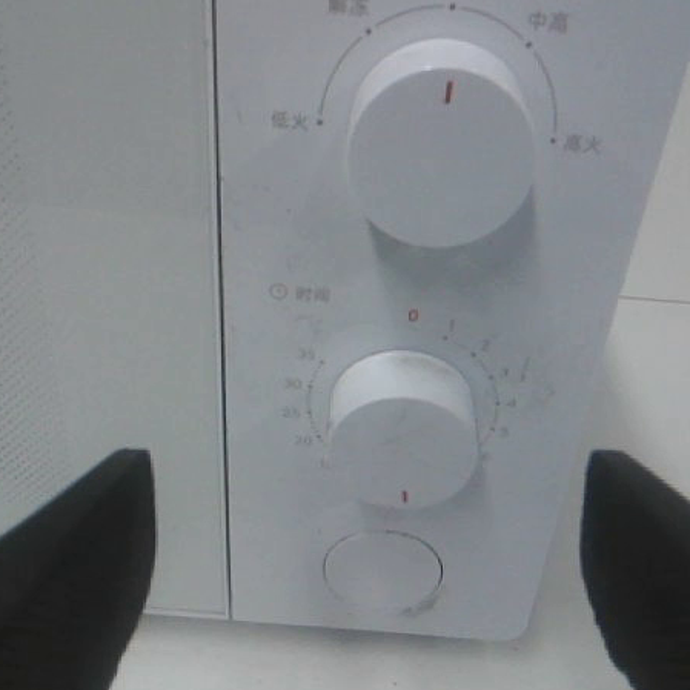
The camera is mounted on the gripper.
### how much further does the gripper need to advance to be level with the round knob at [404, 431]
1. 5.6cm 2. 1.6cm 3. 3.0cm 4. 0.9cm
1

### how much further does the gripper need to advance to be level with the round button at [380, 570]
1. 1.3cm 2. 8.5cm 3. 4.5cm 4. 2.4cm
2

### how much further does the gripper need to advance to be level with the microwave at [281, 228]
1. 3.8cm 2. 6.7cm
2

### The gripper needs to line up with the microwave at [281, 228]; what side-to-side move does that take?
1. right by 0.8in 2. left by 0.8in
2

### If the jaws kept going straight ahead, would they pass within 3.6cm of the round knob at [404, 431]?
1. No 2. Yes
2

